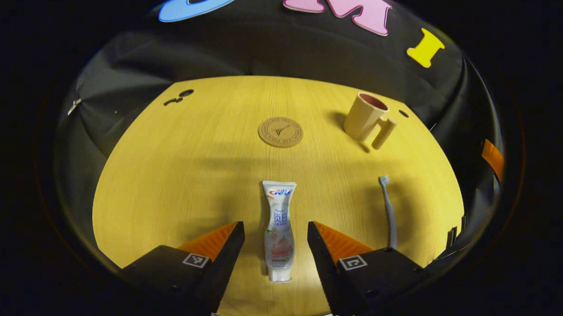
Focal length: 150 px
Checking the spot at pixel <314, 48> against the spot at pixel <197, 141>, the one with less depth is the spot at pixel <197, 141>.
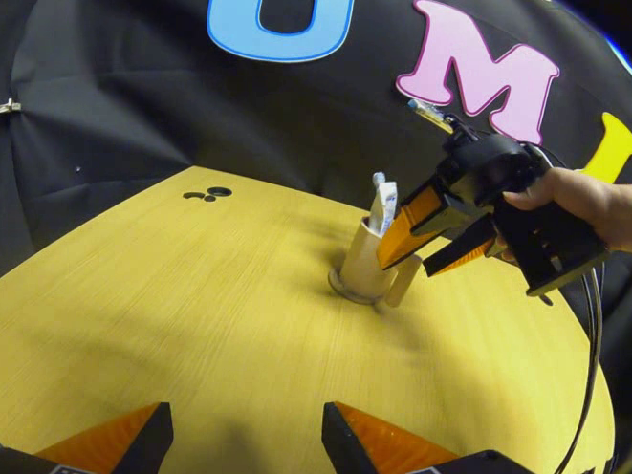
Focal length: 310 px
Checking the spot at pixel <83, 349> against the spot at pixel <490, 390>, the one with less depth is the spot at pixel <83, 349>.
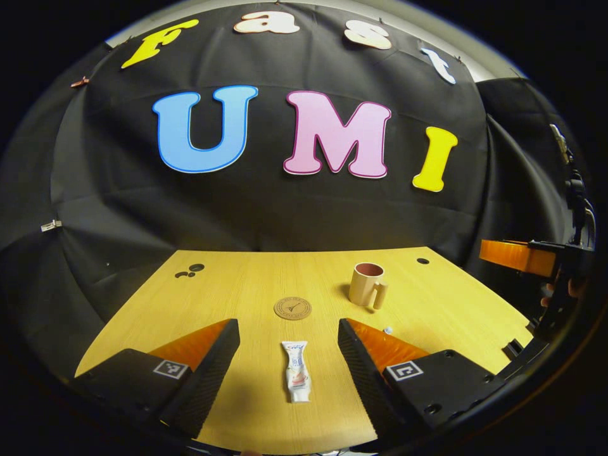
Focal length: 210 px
Checking the spot at pixel <189, 329> against the spot at pixel <324, 296>, the one with less depth is the spot at pixel <189, 329>.
